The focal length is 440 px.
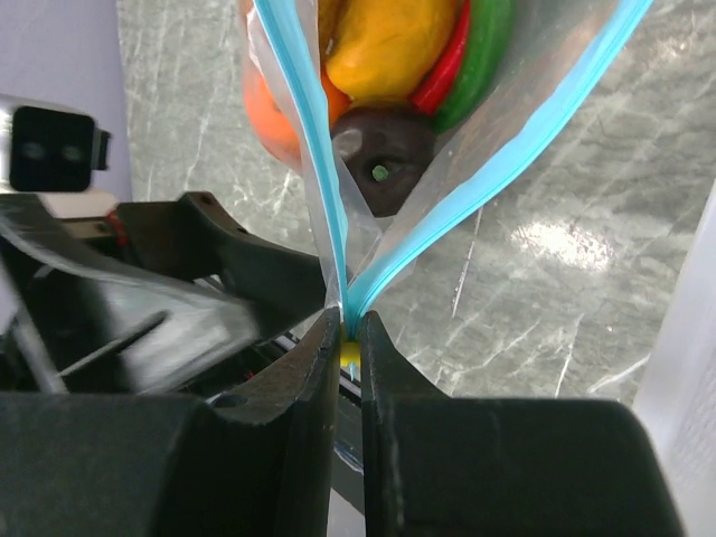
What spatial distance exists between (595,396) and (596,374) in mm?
15

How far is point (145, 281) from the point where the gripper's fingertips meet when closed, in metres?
0.077

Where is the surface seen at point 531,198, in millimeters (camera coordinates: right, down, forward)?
(96, -39, 255)

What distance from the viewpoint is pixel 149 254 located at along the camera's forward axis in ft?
0.701

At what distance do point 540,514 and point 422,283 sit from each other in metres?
0.295

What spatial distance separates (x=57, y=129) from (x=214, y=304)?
137mm

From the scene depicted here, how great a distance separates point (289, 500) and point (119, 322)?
129 millimetres

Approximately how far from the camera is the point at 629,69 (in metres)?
0.209

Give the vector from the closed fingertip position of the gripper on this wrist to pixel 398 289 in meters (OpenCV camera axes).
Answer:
(0.030, -0.001, 0.188)

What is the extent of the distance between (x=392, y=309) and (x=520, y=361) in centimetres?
10.5

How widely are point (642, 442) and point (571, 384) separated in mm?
264

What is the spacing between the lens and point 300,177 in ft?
1.243

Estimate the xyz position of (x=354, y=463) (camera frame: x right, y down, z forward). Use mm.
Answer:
(-12, 189, 419)

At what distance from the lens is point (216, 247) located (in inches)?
9.64

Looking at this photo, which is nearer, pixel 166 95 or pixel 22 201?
pixel 22 201

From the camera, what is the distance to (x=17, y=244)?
15.7 centimetres

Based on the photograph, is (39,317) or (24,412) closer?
(24,412)

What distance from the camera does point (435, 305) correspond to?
319 mm

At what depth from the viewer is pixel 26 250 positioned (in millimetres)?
157

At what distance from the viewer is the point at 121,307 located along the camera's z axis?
0.163 meters

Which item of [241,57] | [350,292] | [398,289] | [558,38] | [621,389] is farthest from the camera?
[241,57]

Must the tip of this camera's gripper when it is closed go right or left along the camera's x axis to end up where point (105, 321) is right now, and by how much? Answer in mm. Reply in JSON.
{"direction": "left", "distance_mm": 94}

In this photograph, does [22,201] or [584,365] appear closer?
[22,201]

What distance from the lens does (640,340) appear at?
23.6cm

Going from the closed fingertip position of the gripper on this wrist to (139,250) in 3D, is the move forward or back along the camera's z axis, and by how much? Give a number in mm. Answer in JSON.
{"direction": "forward", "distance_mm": 62}

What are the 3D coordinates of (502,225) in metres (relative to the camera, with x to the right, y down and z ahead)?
(0.084, -0.025, 0.271)

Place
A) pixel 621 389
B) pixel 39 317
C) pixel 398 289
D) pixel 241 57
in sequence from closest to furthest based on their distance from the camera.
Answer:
pixel 39 317 → pixel 621 389 → pixel 398 289 → pixel 241 57
